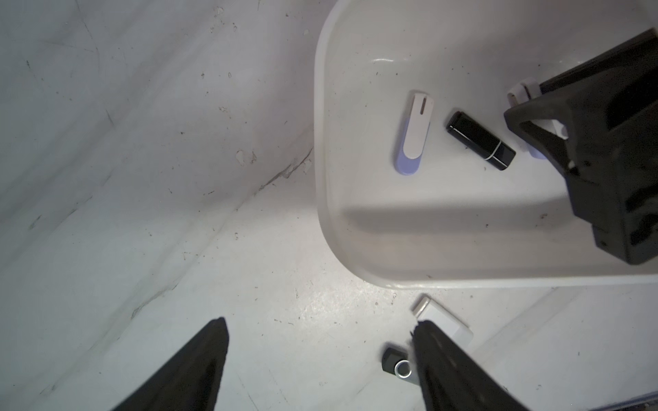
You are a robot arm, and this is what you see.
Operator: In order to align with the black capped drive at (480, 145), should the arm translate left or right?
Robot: right
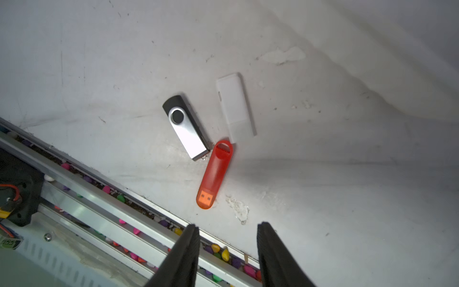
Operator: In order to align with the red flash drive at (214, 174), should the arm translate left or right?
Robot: left
